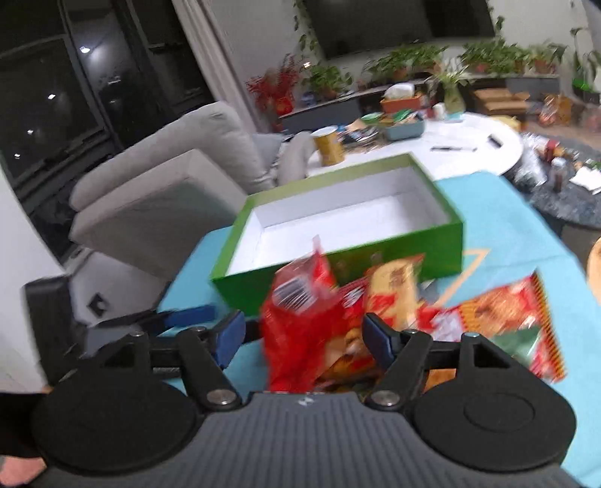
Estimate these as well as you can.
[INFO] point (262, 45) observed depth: 1963 millimeters
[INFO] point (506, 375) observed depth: 53 millimeters
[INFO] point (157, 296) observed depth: 1281 millimeters
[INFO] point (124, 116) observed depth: 1259 millimeters
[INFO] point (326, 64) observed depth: 2021 millimeters
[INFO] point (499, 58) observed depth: 1499 millimeters
